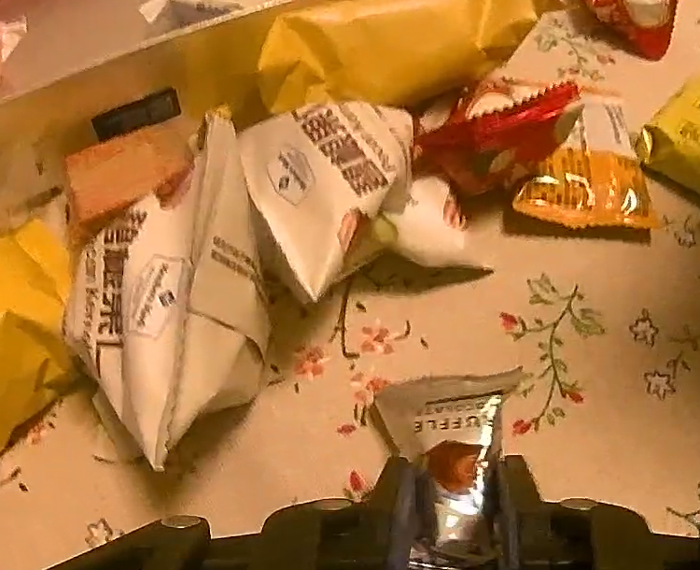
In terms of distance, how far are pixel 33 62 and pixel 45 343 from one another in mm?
172

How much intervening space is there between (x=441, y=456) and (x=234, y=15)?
0.160 m

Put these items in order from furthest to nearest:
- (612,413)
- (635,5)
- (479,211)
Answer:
(635,5), (479,211), (612,413)

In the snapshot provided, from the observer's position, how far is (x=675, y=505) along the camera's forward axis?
16.6 centimetres

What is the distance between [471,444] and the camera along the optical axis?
0.145 m

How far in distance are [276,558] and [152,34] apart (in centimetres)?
25.9

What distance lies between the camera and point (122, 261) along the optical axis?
161mm

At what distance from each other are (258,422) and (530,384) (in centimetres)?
7.7

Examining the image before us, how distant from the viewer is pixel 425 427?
151mm

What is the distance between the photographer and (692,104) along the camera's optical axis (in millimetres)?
227

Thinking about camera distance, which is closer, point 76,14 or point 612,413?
point 612,413

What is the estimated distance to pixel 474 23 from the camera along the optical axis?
0.694 feet

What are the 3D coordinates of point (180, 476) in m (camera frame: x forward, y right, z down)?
(0.183, -0.048, 0.051)

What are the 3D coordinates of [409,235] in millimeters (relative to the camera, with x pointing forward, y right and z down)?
(194, 16, -14)

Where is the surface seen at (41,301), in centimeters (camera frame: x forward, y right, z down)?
(18.5, -8.8, 0.4)

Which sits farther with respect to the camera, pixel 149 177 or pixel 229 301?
pixel 149 177

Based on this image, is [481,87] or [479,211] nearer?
[481,87]

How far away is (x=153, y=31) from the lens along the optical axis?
283 millimetres

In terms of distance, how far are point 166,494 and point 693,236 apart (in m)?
0.187

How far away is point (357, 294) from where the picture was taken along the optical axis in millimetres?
211

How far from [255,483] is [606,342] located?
0.109 metres

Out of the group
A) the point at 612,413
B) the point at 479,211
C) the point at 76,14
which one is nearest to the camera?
the point at 612,413

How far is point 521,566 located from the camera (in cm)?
9.0
